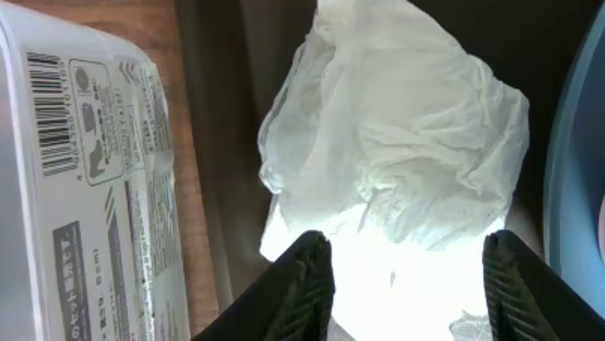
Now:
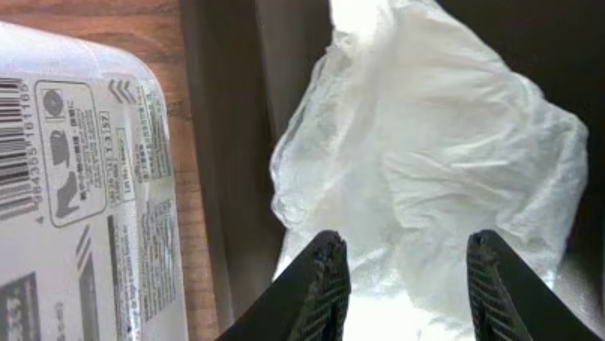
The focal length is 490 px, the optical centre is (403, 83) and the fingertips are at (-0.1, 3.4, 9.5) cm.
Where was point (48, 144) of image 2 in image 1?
[81, 114]
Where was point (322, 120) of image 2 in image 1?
[303, 99]
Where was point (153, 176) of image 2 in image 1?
[157, 149]
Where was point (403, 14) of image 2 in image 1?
[375, 5]
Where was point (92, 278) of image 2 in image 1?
[116, 232]
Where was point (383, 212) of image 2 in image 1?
[360, 174]
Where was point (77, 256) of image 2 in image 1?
[105, 211]
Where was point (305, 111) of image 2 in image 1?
[288, 91]
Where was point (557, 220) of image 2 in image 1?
[505, 175]
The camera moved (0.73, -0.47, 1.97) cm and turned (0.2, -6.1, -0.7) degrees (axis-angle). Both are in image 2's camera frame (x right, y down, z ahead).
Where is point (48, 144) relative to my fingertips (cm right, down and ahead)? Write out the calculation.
Same point in image 1: (81, 114)
Lens distortion: small
Corrected for the turn = (81, 114) rotated by (-0.2, 6.1, 0.7) degrees = (151, 110)
Shift in x = 151 - 48 = 103 px
Pixels from centre = 151 - 403 = -252 px
Depth = (focal length * move right - pixels from centre * move ahead) / shift = (490 * 0.73 - (-252) * 1.97) / 103 = (357.7 - (-496.44)) / 103 = 854.14 / 103 = 8.3 cm
Right of the camera = (x - centre x) * depth / focal length = (48 - 403) * 8.3 / 490 = -6.0 cm
Down from the camera = (y - centre y) * depth / focal length = (144 - 83) * 8.3 / 490 = 1.0 cm
Offset = (right, down, depth) - fingertips = (-6.0, 1.0, 8.3) - (-0.1, 3.4, 9.5) = (-5.9, -2.4, -1.2) cm
Would closing now pinch that exact spot? no
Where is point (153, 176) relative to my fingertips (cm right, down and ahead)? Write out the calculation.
Same point in image 1: (157, 149)
Lens distortion: small
Corrected for the turn = (157, 149) rotated by (-0.2, 6.1, 0.7) degrees = (218, 145)
Shift in x = 218 - 153 = 65 px
Pixels from centre = 218 - 403 = -185 px
Depth = (focal length * move right - pixels from centre * move ahead) / shift = (490 * 0.73 - (-185) * 1.97) / 65 = (357.7 - (-364.45)) / 65 = 722.15 / 65 = 11.1 cm
Right of the camera = (x - centre x) * depth / focal length = (153 - 403) * 11.1 / 490 = -5.7 cm
Down from the camera = (y - centre y) * depth / focal length = (176 - 83) * 11.1 / 490 = 2.1 cm
Offset = (right, down, depth) - fingertips = (-5.7, 2.1, 11.1) - (-0.1, 3.4, 9.5) = (-5.6, -1.3, 1.6) cm
Would closing now pinch that exact spot? no
